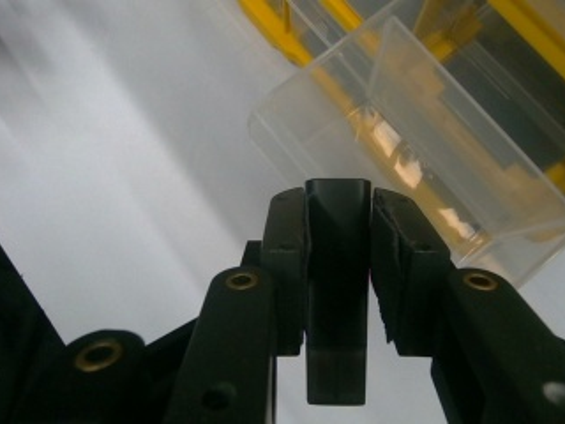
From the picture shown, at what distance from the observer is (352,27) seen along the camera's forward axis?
246 mm

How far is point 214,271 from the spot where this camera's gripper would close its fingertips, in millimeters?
242

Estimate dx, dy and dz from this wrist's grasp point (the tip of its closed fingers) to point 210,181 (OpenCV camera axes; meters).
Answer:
(-0.080, -0.034, 0.242)

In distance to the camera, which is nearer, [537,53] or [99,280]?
[537,53]

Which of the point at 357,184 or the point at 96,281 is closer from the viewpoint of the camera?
the point at 357,184

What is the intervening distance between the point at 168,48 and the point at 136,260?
206 mm

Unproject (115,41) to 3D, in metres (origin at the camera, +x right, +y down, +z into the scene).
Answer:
(-0.163, -0.167, 0.386)

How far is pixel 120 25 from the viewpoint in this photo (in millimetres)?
389

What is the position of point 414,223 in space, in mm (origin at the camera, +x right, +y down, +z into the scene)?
(30, 3, 85)

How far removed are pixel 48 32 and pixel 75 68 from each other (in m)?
0.048

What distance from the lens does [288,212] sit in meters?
0.096

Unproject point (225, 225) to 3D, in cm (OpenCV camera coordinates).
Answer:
(-5.0, 1.2, 34.5)

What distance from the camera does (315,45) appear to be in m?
0.321

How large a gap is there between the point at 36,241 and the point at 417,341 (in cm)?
36.5

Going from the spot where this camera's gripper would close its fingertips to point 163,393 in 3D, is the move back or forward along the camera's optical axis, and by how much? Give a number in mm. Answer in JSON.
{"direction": "back", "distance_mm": 50}

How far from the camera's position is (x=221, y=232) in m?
0.344

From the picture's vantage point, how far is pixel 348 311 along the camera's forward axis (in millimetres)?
103

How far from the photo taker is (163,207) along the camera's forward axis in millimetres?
351

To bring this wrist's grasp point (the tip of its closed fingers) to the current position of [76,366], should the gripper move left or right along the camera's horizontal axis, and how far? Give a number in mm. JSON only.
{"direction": "left", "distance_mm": 46}

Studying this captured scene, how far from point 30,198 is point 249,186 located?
0.196 m

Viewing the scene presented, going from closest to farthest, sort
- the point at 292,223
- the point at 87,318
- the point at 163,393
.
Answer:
1. the point at 163,393
2. the point at 292,223
3. the point at 87,318

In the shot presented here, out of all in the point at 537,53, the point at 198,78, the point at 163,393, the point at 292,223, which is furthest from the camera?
the point at 198,78

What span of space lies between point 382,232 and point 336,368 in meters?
0.042

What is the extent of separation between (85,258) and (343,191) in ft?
1.008

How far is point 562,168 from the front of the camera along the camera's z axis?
218mm

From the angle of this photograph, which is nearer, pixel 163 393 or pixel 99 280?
pixel 163 393

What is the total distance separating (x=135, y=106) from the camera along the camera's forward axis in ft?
1.218
